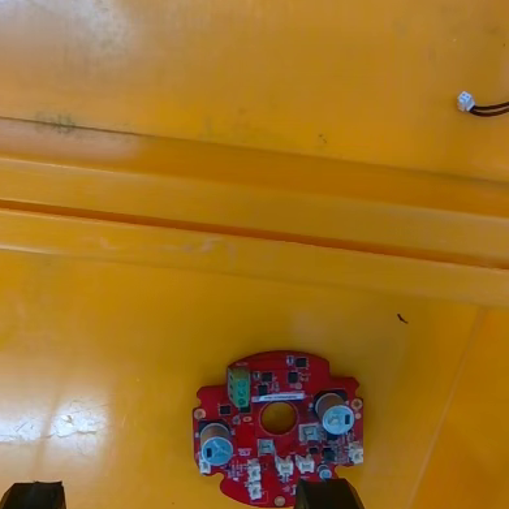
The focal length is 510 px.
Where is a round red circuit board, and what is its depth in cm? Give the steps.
Pixel: (267, 426)
Edges: (193, 428), (362, 428)
Apparent size = 362 - 193 = 169 px
Real size ≈ 9.2 cm
Distance = focal length × real size / apparent size = 510 × 9.2 / 169 = 27.8 cm
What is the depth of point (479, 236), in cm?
18.2
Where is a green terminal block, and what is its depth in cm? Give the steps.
Pixel: (238, 382)
Edges: (239, 367), (239, 408)
Apparent size = 408 - 367 = 41 px
Real size ≈ 2.1 cm
Distance = focal length × real size / apparent size = 510 × 2.1 / 41 = 26.1 cm
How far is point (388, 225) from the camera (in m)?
0.18
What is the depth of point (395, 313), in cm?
26.2
